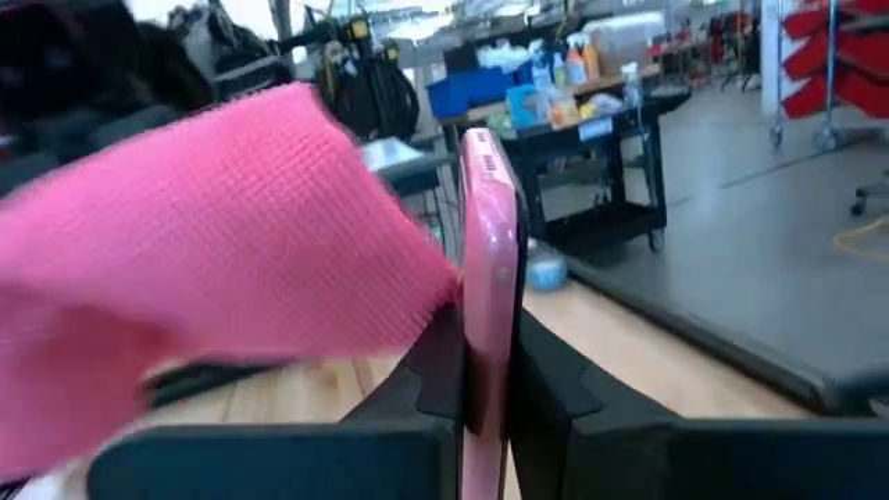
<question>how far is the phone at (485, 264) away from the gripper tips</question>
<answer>3.9 centimetres</answer>
